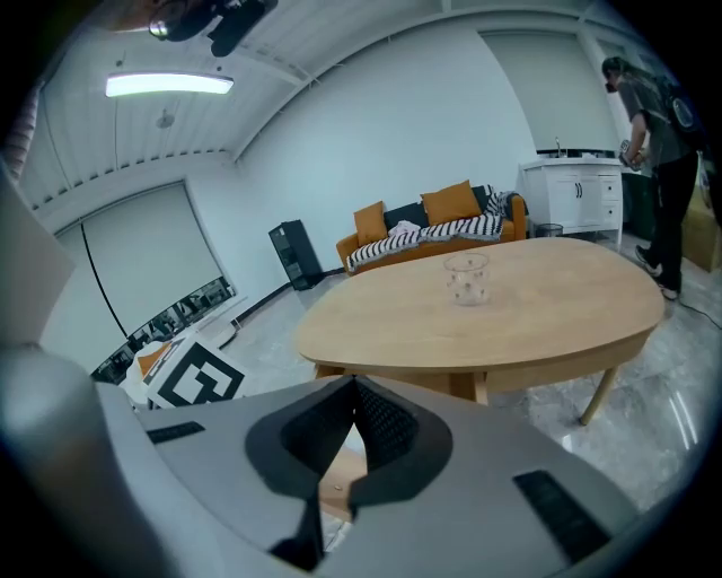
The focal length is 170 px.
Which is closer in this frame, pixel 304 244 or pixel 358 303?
pixel 358 303

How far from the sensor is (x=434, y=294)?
390mm

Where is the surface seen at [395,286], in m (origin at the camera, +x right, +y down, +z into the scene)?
(0.119, -0.018, 0.510)

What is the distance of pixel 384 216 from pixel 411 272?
161.8cm

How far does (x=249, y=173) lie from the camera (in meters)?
2.36

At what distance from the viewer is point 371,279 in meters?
0.63

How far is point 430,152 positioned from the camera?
1410 mm

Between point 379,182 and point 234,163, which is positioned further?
point 234,163

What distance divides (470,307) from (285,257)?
2.57 meters

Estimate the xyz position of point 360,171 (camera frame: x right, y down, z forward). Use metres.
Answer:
(0.049, -1.458, 1.798)

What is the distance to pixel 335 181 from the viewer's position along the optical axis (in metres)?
1.97

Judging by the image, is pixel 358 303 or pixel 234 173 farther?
pixel 234 173

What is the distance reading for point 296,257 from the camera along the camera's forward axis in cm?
236.5

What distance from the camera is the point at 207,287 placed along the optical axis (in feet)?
7.05

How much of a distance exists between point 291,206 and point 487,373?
2.90 m

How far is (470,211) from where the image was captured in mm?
1352

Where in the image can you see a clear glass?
(465, 278)

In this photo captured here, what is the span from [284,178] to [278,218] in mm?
666
